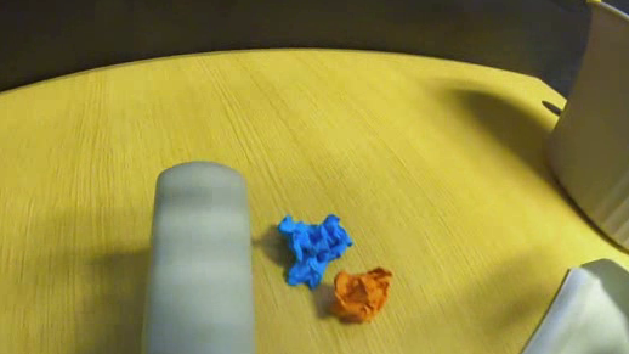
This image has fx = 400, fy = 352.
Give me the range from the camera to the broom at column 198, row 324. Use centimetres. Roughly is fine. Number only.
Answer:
10
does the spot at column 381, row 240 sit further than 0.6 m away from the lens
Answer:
nope
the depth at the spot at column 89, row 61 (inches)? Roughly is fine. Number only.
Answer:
14
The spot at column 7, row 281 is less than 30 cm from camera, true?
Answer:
yep
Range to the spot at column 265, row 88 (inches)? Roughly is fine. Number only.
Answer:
15
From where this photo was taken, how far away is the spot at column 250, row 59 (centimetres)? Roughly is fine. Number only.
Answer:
43
